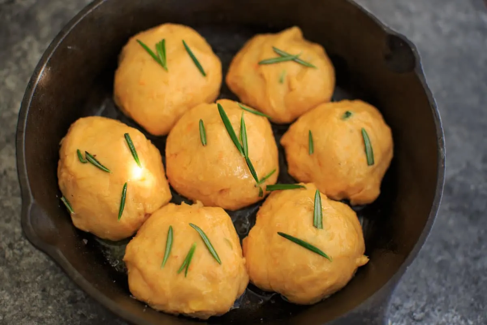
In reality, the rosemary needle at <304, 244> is 0.1 in wide.
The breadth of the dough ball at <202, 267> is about 2.5 in.
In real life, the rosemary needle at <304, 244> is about 1.2 in long.
